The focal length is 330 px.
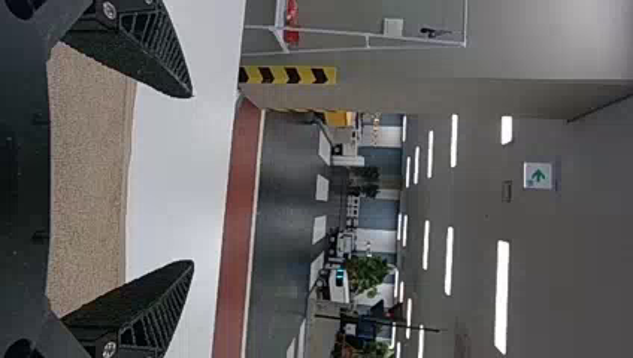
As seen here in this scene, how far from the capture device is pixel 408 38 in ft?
6.147

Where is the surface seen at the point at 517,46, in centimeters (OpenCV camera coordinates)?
(123.2, -82.2, 202.0)

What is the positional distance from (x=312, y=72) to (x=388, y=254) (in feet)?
32.237

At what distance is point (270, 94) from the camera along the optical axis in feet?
8.497

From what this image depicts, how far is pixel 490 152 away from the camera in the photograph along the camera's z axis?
441.9 cm

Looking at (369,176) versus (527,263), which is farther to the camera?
(369,176)

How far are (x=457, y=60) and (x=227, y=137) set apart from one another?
1952 mm

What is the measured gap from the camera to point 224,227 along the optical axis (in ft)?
8.313

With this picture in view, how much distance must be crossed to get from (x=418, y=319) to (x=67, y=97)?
10008 millimetres

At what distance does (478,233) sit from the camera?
469.4 cm

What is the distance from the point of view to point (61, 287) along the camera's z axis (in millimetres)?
267

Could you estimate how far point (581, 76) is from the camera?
1.945 m

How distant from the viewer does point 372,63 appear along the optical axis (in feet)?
7.083

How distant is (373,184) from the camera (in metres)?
11.422

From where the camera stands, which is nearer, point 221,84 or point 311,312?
point 221,84

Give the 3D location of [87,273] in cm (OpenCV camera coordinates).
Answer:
(-21.2, 8.7, 29.0)

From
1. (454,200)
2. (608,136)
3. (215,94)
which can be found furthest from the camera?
(454,200)

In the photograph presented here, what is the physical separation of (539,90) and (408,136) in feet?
28.809

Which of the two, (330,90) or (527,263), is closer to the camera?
(330,90)

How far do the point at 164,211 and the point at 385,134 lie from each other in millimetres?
11270

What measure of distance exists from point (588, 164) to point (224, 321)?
3085mm

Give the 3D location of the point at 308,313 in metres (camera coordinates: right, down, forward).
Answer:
(-0.256, 2.686, 6.357)

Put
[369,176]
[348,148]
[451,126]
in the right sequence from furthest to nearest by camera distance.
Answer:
[369,176]
[348,148]
[451,126]
